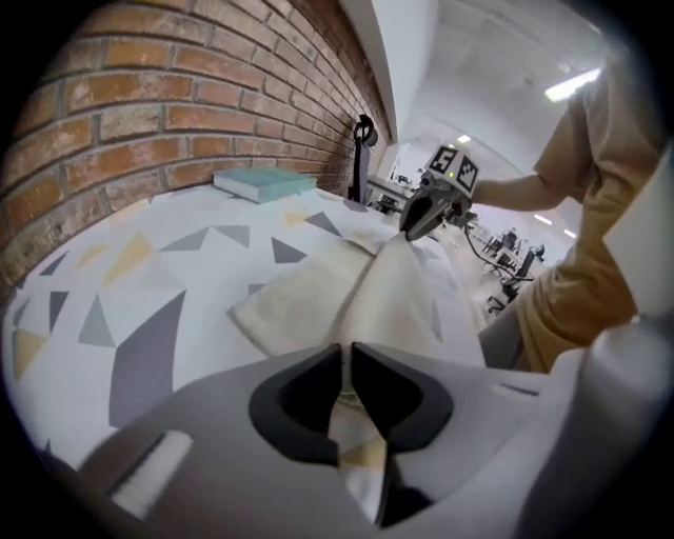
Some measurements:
Question: I'd like to know which is nearer the camera: point <430, 285> or point <414, 283>. Tell me briefly.
Answer: Checking point <430, 285> against point <414, 283>, the one with less depth is point <414, 283>.

Question: I'd like to know which is nearer the camera: point <459, 176> or point <299, 283>. Tell me briefly.
Answer: Checking point <459, 176> against point <299, 283>, the one with less depth is point <299, 283>.

Question: I'd like to know which is nearer the camera: point <345, 273> or point <372, 247>. Tell me briefly.
Answer: Checking point <345, 273> against point <372, 247>, the one with less depth is point <345, 273>.

